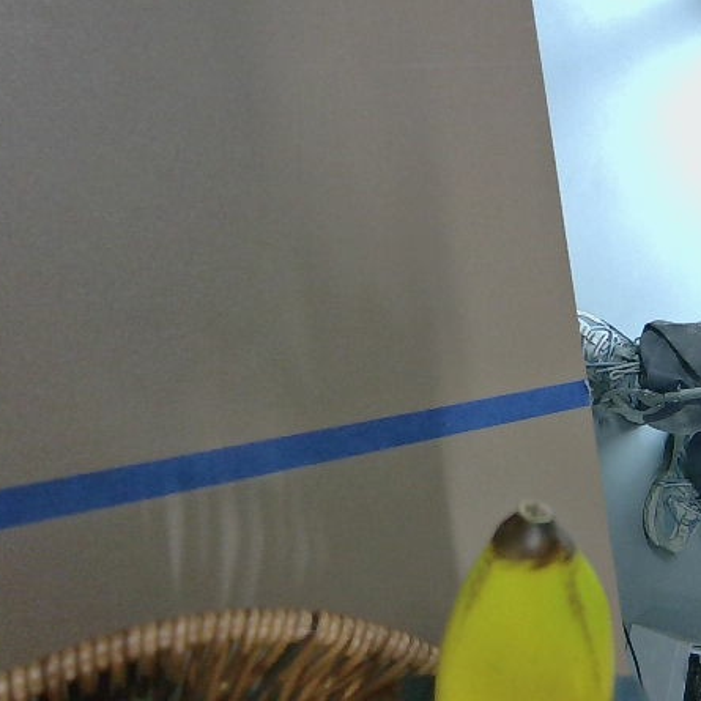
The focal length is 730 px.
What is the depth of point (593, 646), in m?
0.127
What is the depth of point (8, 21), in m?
0.194
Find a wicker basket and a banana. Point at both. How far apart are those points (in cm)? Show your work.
Wicker basket: at (246, 654), depth: about 17.1 cm
Banana: at (530, 623), depth: about 12.4 cm
Offset in the image plane: about 6.8 cm
Depth offset = 17.1 - 12.4 = 4.7 cm
Total distance = sqrt(offset in the image plane^2 + depth offset^2) = sqrt(6.8^2 + 4.7^2) = 8.3 cm
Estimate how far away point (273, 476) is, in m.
0.217
